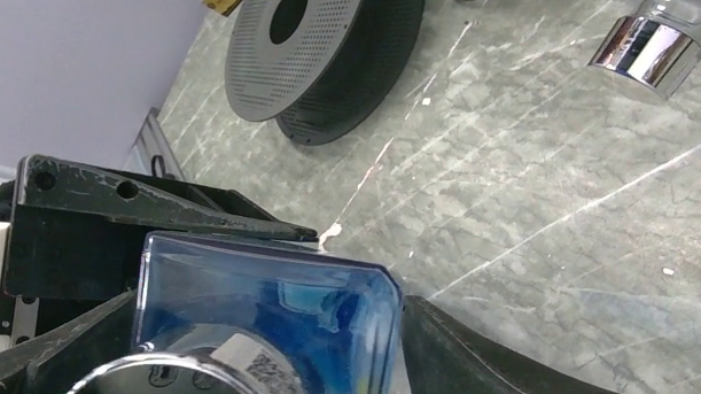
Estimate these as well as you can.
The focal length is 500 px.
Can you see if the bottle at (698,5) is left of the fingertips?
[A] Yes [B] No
B
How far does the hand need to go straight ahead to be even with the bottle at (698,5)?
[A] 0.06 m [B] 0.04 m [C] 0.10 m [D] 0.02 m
C
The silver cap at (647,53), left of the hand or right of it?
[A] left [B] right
B
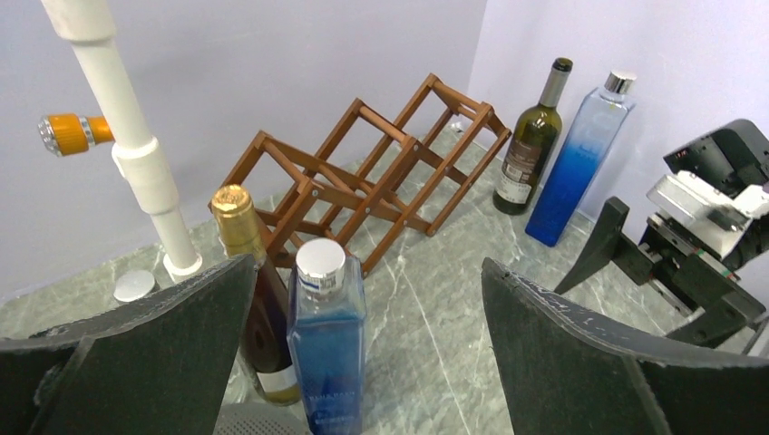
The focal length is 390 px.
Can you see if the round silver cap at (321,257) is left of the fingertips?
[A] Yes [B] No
A
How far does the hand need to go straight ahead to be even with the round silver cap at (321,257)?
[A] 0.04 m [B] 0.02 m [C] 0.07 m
C
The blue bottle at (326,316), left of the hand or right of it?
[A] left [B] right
A
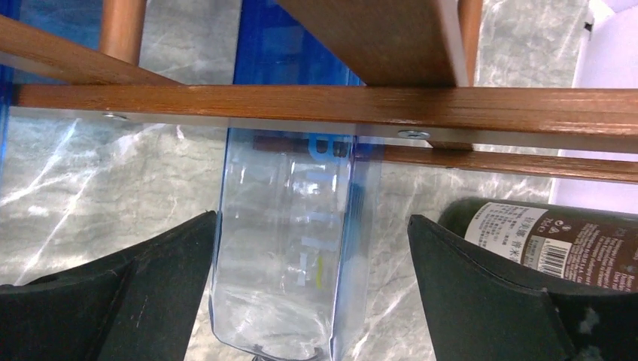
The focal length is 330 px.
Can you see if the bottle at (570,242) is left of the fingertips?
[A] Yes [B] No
B
